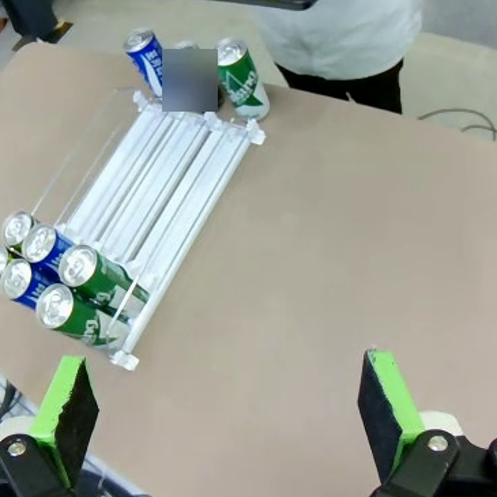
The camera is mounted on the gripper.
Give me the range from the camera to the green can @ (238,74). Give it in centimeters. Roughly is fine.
The distance between the lens and the green can @ (238,74) is 65 centimeters.
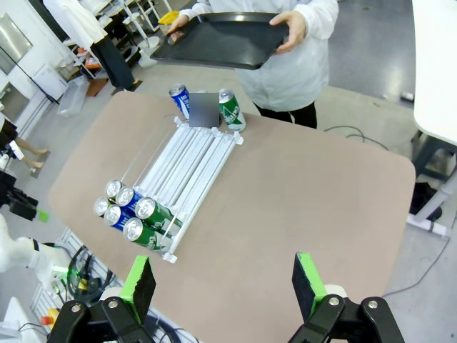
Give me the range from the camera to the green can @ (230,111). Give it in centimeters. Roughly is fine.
The distance between the lens and the green can @ (230,111) is 66 centimeters.
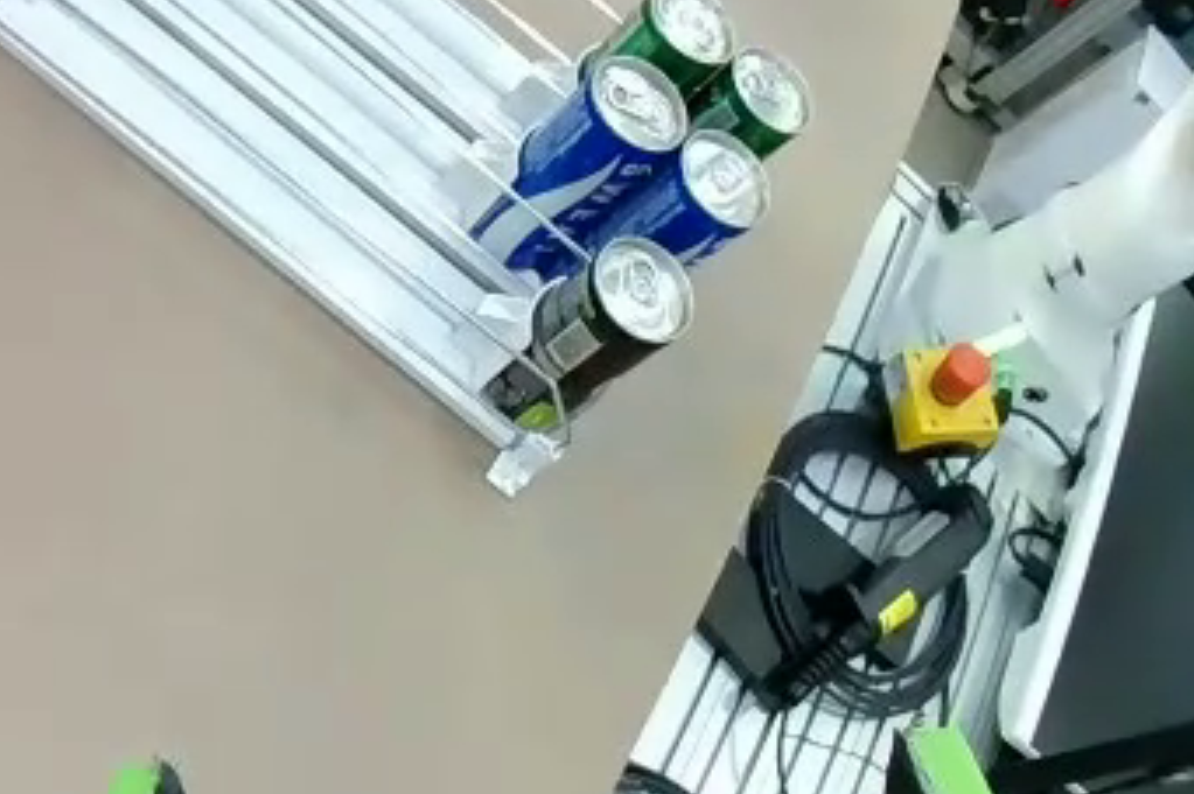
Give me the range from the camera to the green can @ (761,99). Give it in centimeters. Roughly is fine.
The distance between the lens and the green can @ (761,99) is 60 centimeters.
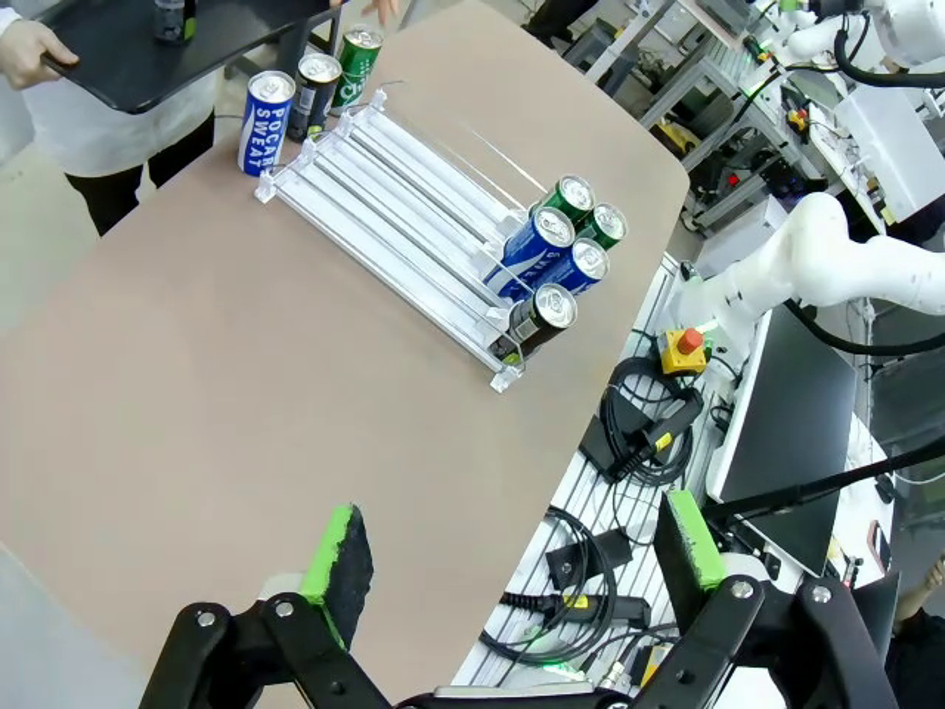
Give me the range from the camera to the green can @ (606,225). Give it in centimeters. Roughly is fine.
The distance between the lens and the green can @ (606,225) is 61 centimeters.
